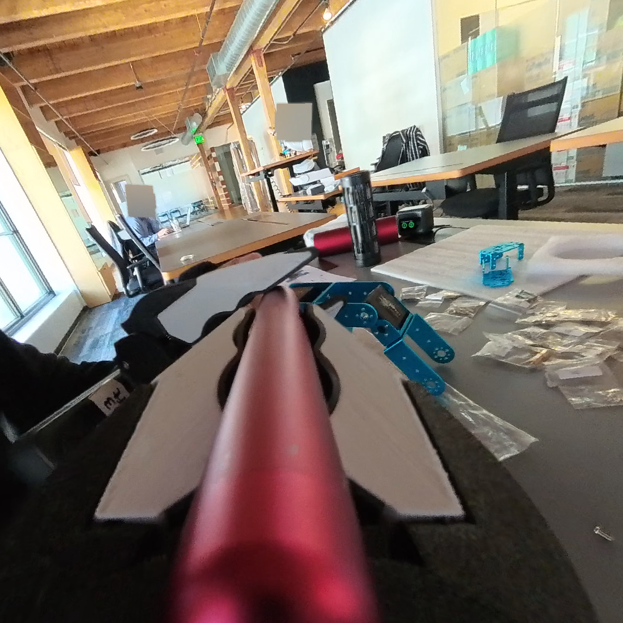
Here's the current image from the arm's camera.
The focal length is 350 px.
For point (109, 349) versus point (582, 118), the deeper object is point (582, 118).
For point (544, 247) versus point (484, 316), the deeper object is point (544, 247).
For point (140, 381) versus point (296, 275), the deeper object is point (296, 275).
